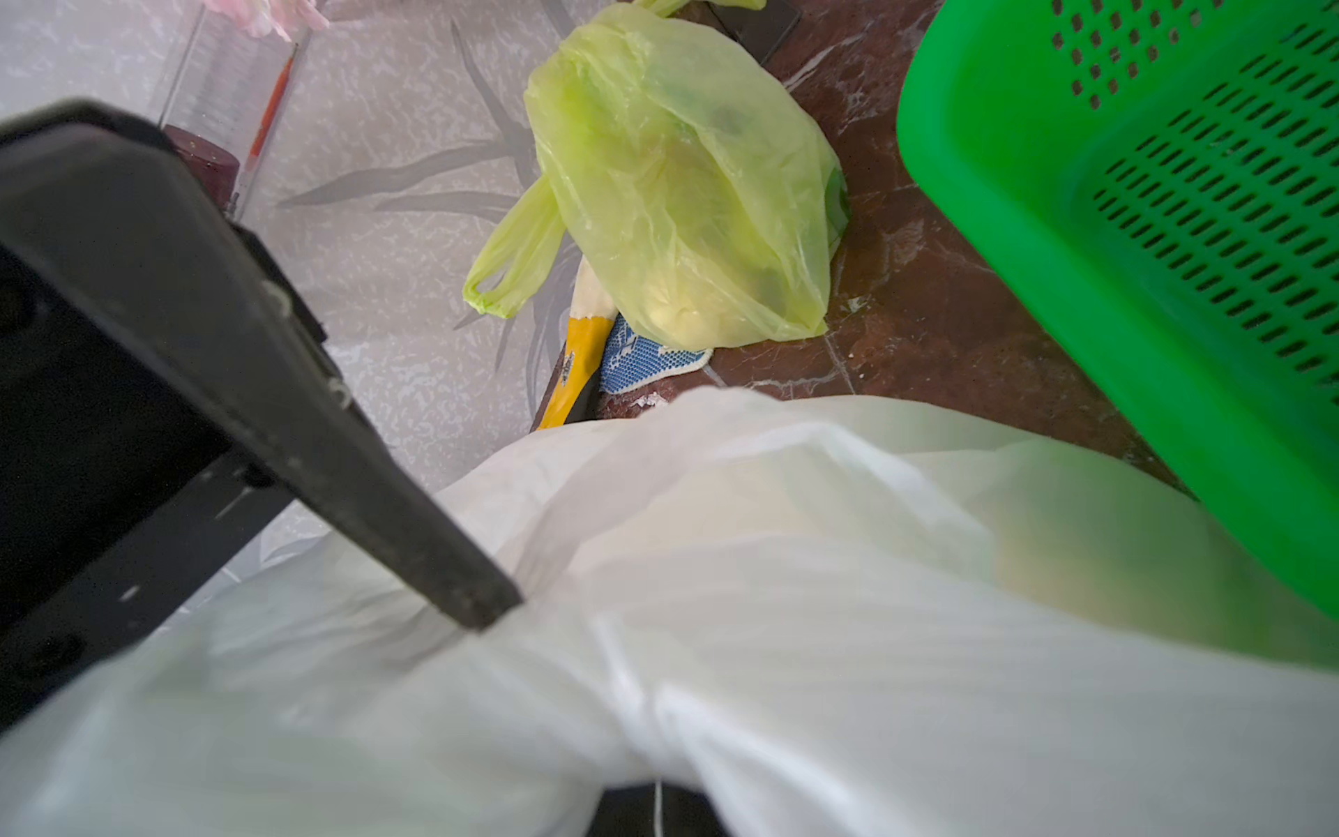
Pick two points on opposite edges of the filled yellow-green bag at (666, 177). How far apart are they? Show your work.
Physical span ≈ 19.5 cm
Edges: (536, 152), (847, 213)
Apparent span = sqrt((847 - 536)^2 + (213 - 152)^2) = 317 px
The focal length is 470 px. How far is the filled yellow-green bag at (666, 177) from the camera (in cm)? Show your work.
Depth = focal length * physical span / apparent span = 470 * 19.5 / 317 = 28.9 cm
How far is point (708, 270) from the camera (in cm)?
27.6
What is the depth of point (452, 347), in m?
0.597
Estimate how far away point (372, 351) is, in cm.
55.1
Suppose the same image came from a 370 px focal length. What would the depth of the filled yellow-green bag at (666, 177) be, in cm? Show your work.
Depth = focal length * physical span / apparent span = 370 * 19.5 / 317 = 22.8 cm
